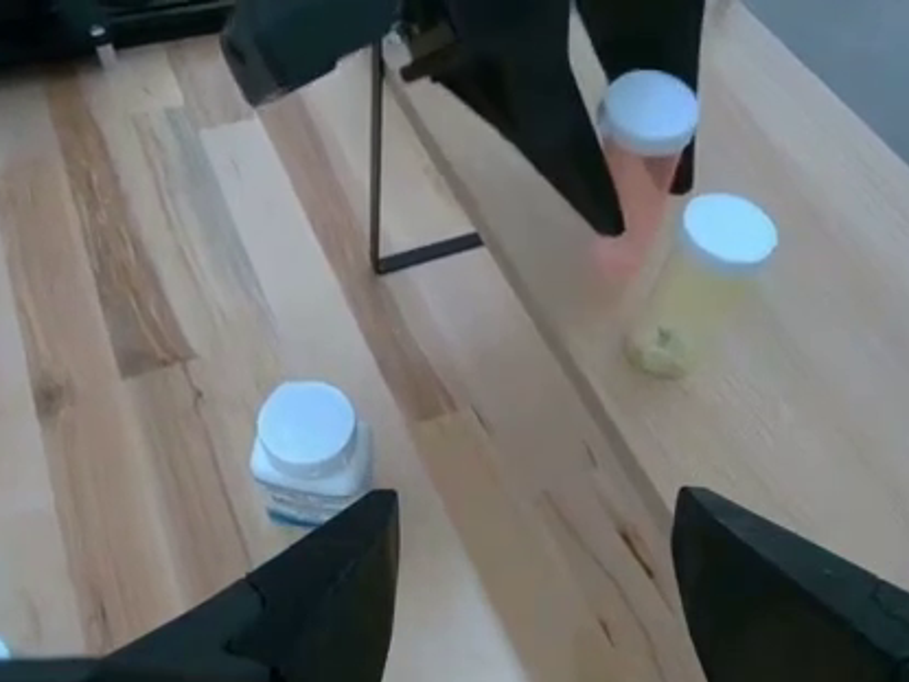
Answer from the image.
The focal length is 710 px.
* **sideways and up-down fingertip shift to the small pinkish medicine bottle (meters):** right: 0.04 / up: 0.06
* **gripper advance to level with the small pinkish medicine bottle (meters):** 0.12
